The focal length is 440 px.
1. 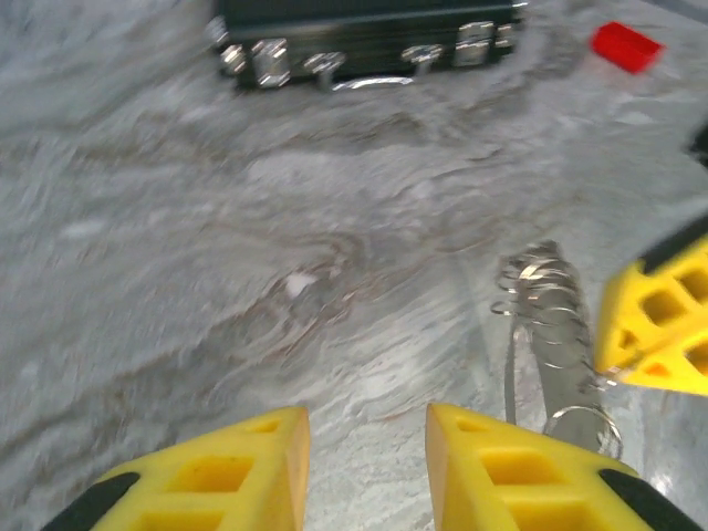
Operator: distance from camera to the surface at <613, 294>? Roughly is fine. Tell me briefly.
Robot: Roughly 15 cm.
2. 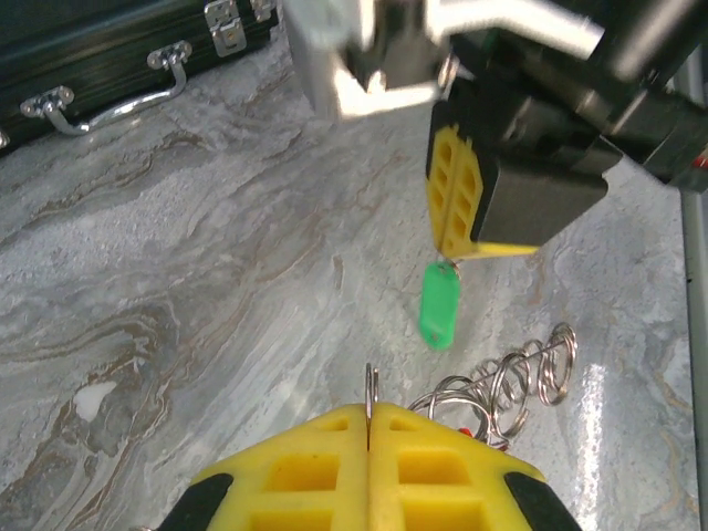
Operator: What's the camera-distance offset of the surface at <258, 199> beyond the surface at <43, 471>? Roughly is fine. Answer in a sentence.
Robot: It's 9 cm deeper.
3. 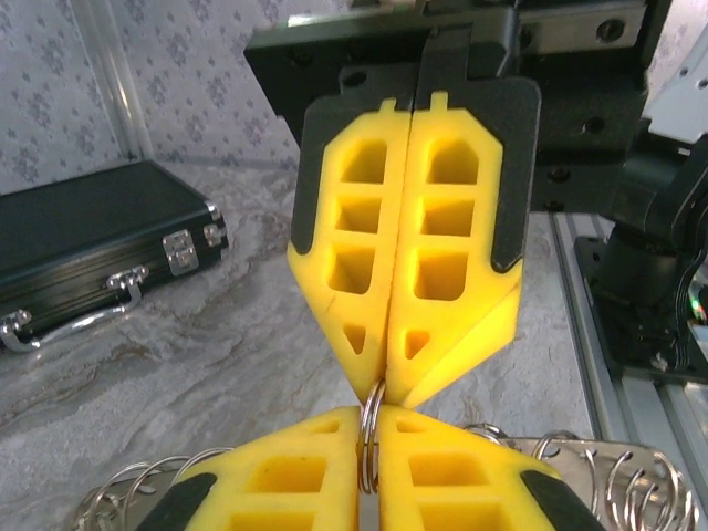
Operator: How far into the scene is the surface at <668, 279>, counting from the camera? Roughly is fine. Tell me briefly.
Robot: Estimated at 35 cm.
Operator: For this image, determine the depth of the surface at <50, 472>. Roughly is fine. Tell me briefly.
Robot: 27 cm, roughly.
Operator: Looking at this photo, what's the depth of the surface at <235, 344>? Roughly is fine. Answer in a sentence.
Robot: The surface at <235, 344> sits about 36 cm away.
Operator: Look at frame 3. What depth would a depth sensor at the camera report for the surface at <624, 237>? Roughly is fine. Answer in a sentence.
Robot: The camera is 35 cm from the surface at <624, 237>.
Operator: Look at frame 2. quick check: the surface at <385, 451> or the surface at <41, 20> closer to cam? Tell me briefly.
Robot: The surface at <385, 451>, by the look of it.
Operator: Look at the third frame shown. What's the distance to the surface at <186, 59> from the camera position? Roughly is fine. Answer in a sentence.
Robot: It's roughly 71 cm from the lens.
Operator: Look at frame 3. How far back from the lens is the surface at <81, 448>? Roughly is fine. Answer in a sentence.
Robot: The depth is 28 cm.
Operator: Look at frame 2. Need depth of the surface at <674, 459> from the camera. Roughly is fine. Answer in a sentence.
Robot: I'd estimate 20 cm.
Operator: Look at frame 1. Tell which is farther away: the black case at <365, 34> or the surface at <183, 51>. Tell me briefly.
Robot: Probably the surface at <183, 51>.
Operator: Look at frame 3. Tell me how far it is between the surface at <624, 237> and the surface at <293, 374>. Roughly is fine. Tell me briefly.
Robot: Somewhere around 29 cm.
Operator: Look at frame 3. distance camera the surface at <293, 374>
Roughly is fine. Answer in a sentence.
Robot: That's 33 cm.
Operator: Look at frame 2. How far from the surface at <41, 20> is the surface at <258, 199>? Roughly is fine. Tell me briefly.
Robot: Roughly 21 cm.
